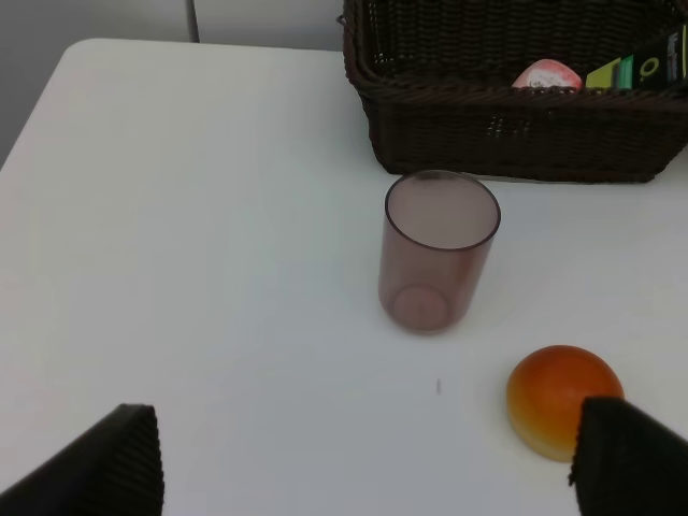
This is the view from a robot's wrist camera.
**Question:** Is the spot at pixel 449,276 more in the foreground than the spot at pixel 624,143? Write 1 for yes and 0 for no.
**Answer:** 1

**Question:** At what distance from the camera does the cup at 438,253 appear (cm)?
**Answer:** approximately 38.0 cm

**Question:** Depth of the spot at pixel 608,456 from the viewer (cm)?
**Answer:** approximately 9.8 cm

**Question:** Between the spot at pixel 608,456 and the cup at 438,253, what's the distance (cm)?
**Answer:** approximately 28.4 cm

